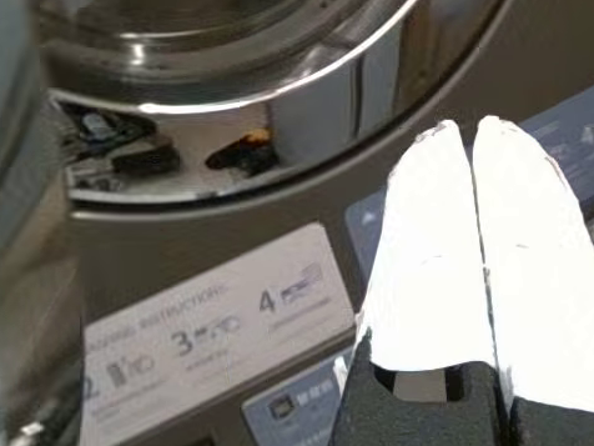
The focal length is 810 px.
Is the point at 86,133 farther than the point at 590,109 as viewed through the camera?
No

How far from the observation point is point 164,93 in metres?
0.514

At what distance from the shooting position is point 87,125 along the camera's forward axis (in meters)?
0.506

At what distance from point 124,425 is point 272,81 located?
0.858 feet

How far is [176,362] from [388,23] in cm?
27.8

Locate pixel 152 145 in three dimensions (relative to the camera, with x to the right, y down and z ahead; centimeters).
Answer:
(-9.0, -5.0, 52.3)

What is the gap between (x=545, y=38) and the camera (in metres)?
0.600

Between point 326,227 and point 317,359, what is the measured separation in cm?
10.5

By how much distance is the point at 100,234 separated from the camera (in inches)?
21.19

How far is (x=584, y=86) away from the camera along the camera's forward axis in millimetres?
628

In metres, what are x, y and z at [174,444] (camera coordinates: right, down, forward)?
(-0.087, 0.158, 0.608)

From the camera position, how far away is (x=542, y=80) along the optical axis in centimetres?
61.0

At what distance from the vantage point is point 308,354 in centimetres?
61.6

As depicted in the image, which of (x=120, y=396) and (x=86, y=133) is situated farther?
(x=120, y=396)

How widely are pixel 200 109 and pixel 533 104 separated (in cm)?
26.3

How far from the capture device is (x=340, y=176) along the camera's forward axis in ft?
1.891

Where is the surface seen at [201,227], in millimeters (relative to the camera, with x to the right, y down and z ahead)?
(-63, 2, 558)

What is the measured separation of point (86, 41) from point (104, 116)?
0.046 m

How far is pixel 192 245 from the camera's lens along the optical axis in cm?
56.0

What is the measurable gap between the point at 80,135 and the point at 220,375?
0.202 metres

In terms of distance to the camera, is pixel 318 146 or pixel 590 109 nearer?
pixel 318 146
